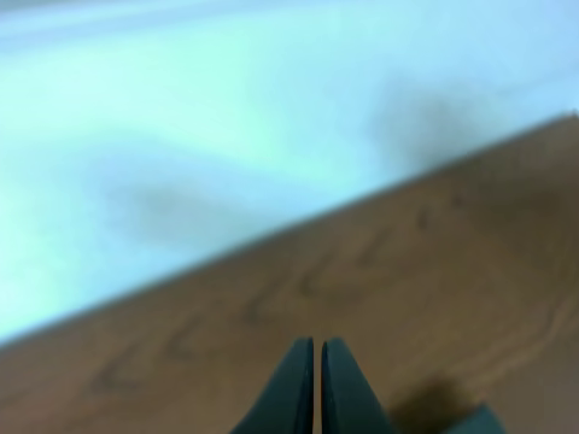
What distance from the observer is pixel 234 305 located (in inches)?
22.74

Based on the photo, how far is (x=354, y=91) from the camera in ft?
1.752

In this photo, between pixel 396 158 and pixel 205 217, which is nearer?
pixel 205 217

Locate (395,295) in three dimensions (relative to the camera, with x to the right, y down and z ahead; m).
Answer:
(0.162, 0.121, 0.589)

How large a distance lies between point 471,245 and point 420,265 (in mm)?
105

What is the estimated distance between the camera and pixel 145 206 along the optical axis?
513mm

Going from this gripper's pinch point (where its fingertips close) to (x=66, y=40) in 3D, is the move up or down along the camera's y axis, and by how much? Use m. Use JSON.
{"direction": "up", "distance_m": 0.188}

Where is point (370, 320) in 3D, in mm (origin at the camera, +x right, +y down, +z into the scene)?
(120, 151, 565)

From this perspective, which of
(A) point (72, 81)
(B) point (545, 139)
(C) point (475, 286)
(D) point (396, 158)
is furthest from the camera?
(B) point (545, 139)

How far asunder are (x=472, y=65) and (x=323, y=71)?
0.284m

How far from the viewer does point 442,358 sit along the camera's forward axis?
1.742 feet

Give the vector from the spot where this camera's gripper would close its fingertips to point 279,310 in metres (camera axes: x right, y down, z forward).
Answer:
(-0.019, 0.103, 0.479)

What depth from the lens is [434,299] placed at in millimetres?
587

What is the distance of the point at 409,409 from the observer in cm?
49.1

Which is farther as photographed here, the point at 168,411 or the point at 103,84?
the point at 168,411

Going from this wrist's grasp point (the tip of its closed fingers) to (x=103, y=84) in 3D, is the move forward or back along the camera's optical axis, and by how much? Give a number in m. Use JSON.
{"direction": "forward", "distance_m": 0.294}

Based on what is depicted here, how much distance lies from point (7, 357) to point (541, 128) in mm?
1065

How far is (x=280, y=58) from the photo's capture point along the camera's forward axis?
1.479 feet

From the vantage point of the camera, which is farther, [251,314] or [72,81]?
[251,314]

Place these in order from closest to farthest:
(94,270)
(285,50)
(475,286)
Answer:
(285,50) < (94,270) < (475,286)

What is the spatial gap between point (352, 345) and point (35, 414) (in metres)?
0.402

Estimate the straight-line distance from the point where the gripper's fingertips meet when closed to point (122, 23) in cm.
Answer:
37.2

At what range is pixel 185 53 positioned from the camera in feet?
1.318

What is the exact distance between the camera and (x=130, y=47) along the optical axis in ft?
1.235

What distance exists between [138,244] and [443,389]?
45.6 cm

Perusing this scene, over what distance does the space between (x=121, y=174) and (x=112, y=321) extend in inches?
8.84

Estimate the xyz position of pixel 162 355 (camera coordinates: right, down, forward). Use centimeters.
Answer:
(-16.9, 18.4, 53.3)
